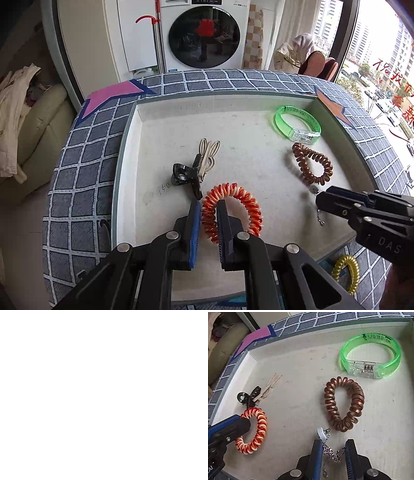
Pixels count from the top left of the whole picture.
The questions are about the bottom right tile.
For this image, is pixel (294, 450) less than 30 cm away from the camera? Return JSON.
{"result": true}
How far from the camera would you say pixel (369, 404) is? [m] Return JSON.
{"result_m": 0.14}
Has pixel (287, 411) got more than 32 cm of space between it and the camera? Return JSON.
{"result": false}
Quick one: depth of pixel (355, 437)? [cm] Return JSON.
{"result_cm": 13}
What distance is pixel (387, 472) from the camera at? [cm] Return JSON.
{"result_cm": 10}
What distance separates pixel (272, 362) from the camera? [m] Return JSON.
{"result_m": 0.25}
